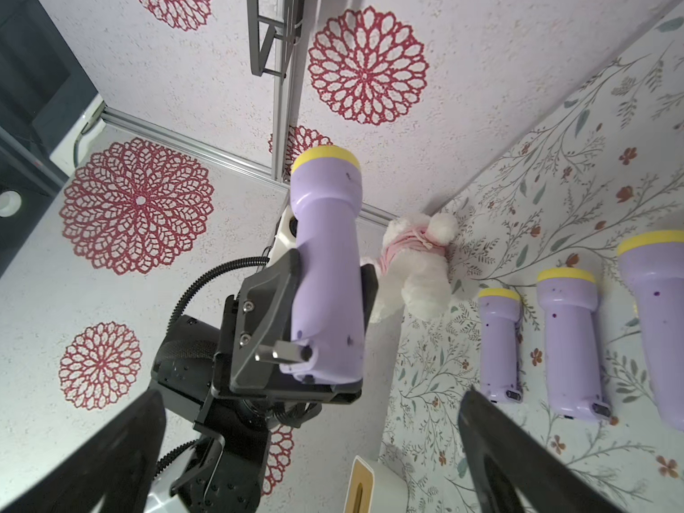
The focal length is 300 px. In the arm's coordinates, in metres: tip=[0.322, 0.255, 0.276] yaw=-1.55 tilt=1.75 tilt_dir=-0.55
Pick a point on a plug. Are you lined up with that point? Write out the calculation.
Plug: at (283, 352)
Going straight down, the gripper lands: right of the image
Gap right in the image ≈ 0.004 m
Gap up in the image ≈ 0.035 m
Image right, in the arm's axes = (cos(yaw), sin(yaw)) = (cos(-1.55), sin(-1.55)) = (0.021, -1.000)
Image up, in the arm's axes = (-sin(yaw), cos(yaw)) = (1.000, 0.021)
Move = gap right · image right + gap up · image up = 0.004 · (0.021, -1.000) + 0.035 · (1.000, 0.021) = (0.035, -0.003) m
New position = tip + move = (0.322, 0.255) + (0.035, -0.003) = (0.357, 0.252) m
Length of the move = √(0.035² + (-0.003)²) = 0.035 m
Lined up (within 0.02 m)? 0.035 ≥ 0.02, so no
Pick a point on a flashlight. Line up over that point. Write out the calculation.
Flashlight: at (325, 272)
Going straight down, the gripper lands: right of the image
Gap right in the image ≈ 0.041 m (measured parallel to the ground, though from here the point appears left of the landing spot)
Gap up in the image ≈ 0.046 m
Image right, in the arm's axes = (cos(yaw), sin(yaw)) = (cos(-1.55), sin(-1.55)) = (0.021, -1.000)
Image up, in the arm's axes = (-sin(yaw), cos(yaw)) = (1.000, 0.021)
Move = gap right · image right + gap up · image up = 0.041 · (0.021, -1.000) + 0.046 · (1.000, 0.021) = (0.047, -0.040) m
New position = tip + move = (0.322, 0.255) + (0.047, -0.040) = (0.369, 0.215) m
Length of the move = √(0.047² + (-0.040)²) = 0.062 m
Lined up before the move (within 0.02 m)? 0.062 ≥ 0.02, so no
